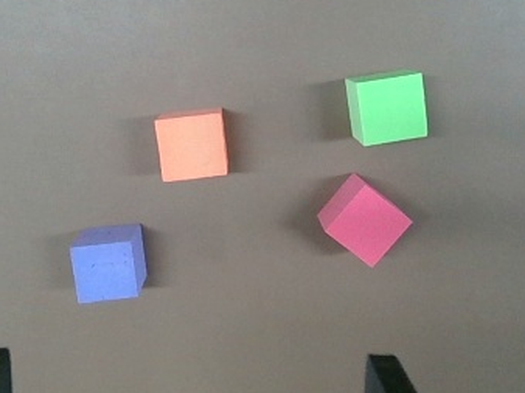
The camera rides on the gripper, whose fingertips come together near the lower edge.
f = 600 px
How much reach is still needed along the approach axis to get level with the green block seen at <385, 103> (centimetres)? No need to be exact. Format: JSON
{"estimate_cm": 40}

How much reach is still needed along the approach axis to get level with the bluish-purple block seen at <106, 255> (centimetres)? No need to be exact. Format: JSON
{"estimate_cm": 42}

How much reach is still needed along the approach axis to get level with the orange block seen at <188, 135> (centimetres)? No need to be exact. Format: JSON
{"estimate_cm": 41}

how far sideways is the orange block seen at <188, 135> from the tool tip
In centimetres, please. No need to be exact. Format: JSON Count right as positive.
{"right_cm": -3}

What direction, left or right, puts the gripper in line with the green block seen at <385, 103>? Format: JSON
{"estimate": "right"}

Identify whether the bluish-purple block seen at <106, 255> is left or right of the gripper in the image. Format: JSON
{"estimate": "left"}

